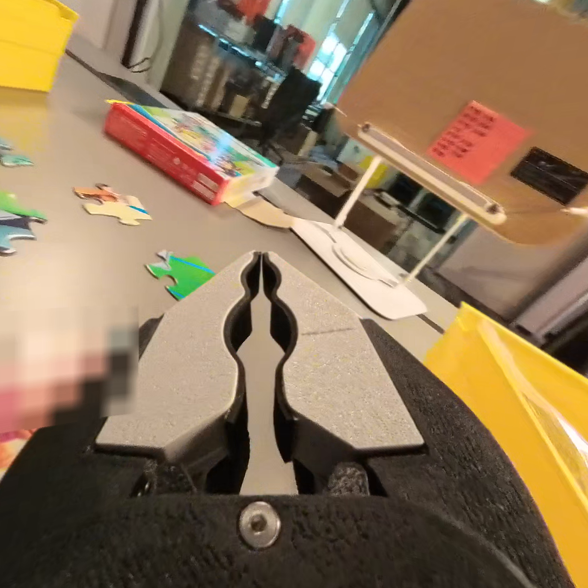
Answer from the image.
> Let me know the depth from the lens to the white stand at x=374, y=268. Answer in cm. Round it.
56cm
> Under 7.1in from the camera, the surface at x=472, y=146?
no
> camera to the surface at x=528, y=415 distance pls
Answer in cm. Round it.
18cm
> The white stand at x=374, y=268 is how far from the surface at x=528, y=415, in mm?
395mm
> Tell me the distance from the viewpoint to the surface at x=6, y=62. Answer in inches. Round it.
14in
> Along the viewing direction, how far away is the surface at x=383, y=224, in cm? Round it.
289cm
